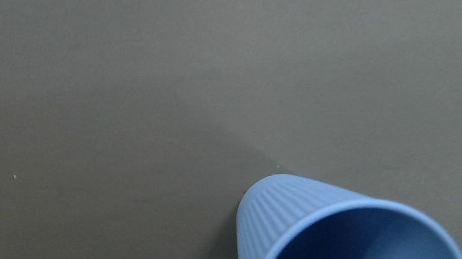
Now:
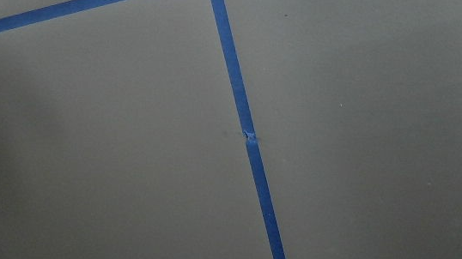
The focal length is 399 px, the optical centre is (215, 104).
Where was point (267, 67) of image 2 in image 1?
out of view
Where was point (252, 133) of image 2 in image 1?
out of view
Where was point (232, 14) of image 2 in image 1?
out of view
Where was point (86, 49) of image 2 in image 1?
out of view
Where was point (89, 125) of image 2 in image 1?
out of view
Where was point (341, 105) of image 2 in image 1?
[17, 176]
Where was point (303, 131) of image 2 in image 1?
out of view
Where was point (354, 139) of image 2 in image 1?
[33, 226]
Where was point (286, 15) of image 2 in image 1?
out of view
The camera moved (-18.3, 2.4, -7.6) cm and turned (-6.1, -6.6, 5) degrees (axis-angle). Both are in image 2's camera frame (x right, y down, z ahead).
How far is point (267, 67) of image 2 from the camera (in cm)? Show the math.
In image 1: out of view, so can't triangulate
Depth by eye ≈ 31.6 cm
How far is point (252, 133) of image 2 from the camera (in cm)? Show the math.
In image 1: out of view, so can't triangulate
Depth by eye ≈ 32.2 cm
